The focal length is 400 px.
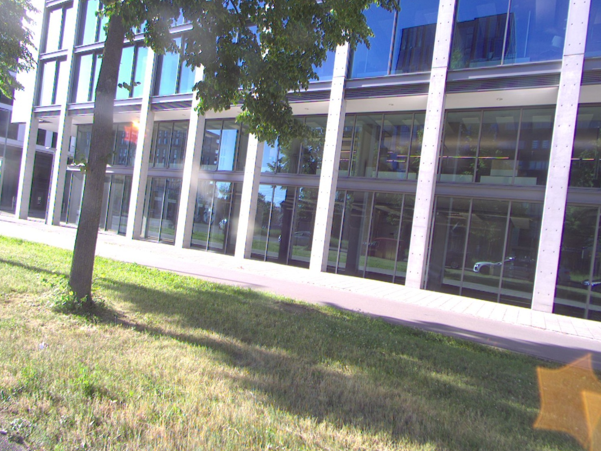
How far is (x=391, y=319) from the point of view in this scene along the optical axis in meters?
8.35

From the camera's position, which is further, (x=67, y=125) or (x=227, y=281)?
(x=67, y=125)

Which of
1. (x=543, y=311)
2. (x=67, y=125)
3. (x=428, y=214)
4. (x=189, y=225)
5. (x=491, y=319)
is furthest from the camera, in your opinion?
(x=67, y=125)

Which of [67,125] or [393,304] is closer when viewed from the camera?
[393,304]

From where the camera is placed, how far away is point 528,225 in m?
13.9

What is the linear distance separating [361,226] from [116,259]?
31.4ft

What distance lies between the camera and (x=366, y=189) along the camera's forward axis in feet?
54.5

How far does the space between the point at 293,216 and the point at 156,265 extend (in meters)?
7.45

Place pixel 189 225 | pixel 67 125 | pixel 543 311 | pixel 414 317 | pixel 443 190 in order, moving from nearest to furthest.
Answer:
1. pixel 414 317
2. pixel 543 311
3. pixel 443 190
4. pixel 189 225
5. pixel 67 125

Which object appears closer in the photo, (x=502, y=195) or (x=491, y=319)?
(x=491, y=319)

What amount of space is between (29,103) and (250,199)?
20442 mm

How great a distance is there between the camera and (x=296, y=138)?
6.02 meters

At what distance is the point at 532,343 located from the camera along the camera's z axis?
7748mm

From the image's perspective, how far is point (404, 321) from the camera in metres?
8.25

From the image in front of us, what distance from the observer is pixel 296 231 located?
18375 millimetres

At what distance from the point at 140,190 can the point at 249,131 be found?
15726 millimetres

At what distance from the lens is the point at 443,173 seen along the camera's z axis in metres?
16.8

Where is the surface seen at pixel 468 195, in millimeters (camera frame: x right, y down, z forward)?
(6078, -1041, 14702)

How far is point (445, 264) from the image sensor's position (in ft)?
49.7

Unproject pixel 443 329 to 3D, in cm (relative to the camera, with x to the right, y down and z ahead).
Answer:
(280, 196, 791)

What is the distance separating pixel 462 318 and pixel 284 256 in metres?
11.9

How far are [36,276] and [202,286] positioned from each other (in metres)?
3.54

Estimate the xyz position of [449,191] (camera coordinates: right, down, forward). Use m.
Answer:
(5.51, -1.21, 15.06)
